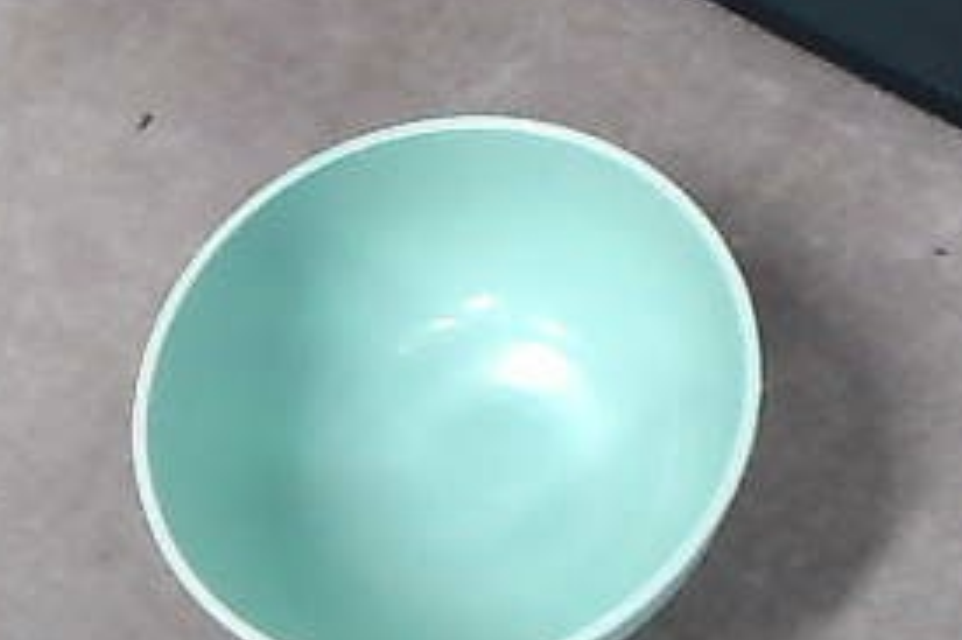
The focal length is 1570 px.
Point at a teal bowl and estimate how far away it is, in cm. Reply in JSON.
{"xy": [449, 403], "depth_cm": 35.0}
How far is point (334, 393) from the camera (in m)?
0.35
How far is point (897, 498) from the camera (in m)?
0.32
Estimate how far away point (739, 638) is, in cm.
31.6
